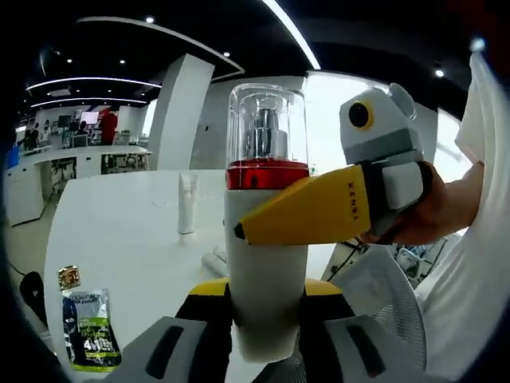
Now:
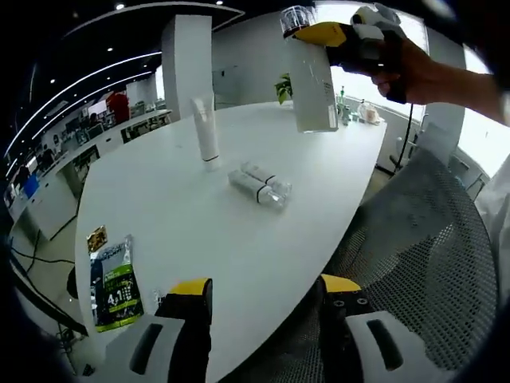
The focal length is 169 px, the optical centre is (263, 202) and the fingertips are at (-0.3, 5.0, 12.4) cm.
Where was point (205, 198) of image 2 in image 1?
[180, 273]
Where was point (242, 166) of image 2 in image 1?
[215, 249]
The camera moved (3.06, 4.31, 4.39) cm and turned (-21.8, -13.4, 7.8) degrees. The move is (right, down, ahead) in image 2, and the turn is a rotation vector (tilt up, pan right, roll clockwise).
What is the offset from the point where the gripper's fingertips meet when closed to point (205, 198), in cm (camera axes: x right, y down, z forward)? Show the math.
Match in image 1: (180, 273)
Lens distortion: too large to triangulate
Estimated depth: about 31.6 cm
Right of the camera: about -11.1 cm
Down from the camera: about -0.8 cm
Offset = (right, down, depth) - fingertips = (-11.1, -0.8, 31.6) - (-0.3, 5.0, 12.4) = (-10.8, -5.8, 19.2) cm
If I closed now, would that point be between the fingertips? no
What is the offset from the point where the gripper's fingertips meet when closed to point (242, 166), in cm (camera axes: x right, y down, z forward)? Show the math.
Match in image 1: (215, 249)
Lens distortion: too large to triangulate
Estimated depth: about 35.6 cm
Right of the camera = (x - centre x) * depth / focal length = (242 - 263) * 35.6 / 169 = -4.4 cm
Down from the camera = (y - centre y) * depth / focal length = (166 - 202) * 35.6 / 169 = -7.6 cm
Offset = (right, down, depth) - fingertips = (-4.4, -7.6, 35.6) - (-0.3, 5.0, 12.4) = (-4.1, -12.6, 23.2) cm
If I closed now, would that point be between the fingertips? no
